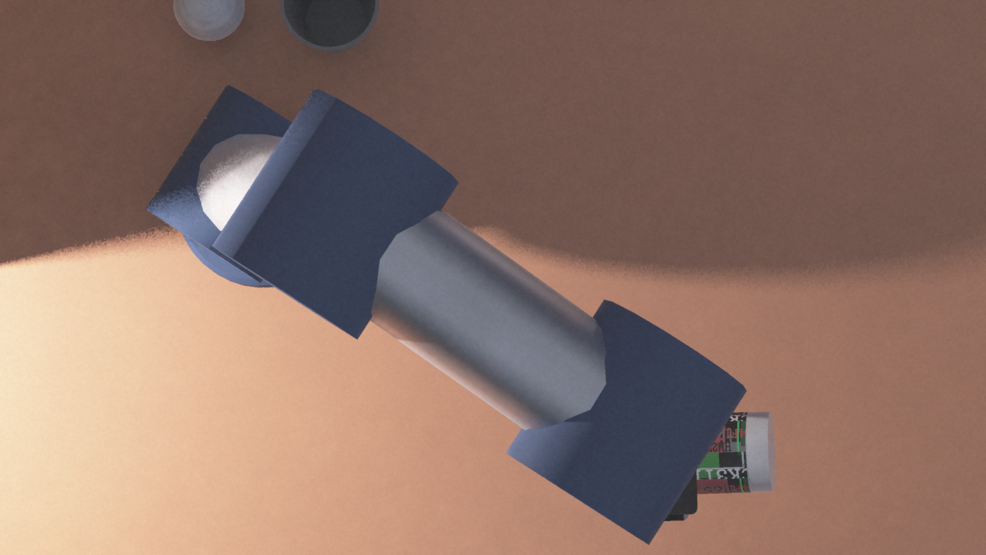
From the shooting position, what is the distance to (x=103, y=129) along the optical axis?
2.099 metres

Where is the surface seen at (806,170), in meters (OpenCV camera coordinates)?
(0.253, -0.086, 2.099)

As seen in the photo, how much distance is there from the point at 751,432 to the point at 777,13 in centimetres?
48.0

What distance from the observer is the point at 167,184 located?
6.231 feet

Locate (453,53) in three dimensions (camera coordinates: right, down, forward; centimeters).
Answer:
(-3.2, -18.1, 210.5)

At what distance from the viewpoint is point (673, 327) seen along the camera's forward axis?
2.091 metres

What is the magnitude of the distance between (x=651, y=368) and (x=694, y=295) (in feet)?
1.927

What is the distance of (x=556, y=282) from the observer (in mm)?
2093

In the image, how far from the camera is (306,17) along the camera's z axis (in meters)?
2.102

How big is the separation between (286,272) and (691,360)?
0.788ft

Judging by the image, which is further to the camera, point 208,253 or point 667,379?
point 208,253

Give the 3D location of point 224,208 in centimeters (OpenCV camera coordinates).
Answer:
(-17.9, -4.6, 173.6)

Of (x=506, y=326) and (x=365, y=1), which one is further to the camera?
(x=365, y=1)

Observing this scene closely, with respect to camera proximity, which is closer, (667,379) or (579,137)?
(667,379)

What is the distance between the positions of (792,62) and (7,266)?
654mm

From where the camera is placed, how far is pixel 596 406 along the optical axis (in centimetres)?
151.4

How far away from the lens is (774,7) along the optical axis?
2.108 m

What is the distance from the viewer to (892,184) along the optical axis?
2.099m

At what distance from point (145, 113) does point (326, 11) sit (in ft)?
0.550

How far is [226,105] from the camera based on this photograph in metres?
1.896
